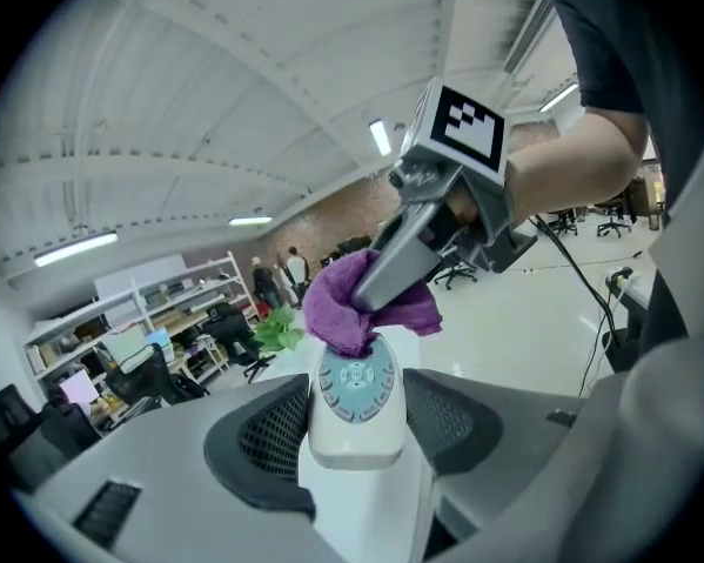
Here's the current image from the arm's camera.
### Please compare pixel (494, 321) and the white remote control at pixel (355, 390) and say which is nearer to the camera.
The white remote control at pixel (355, 390)

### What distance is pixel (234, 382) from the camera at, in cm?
~208.9 cm

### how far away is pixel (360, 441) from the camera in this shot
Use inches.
~2.7 in

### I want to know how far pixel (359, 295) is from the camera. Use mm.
~128 mm

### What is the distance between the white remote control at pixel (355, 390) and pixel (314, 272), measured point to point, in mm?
~5036 mm

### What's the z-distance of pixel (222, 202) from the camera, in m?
~3.036 m

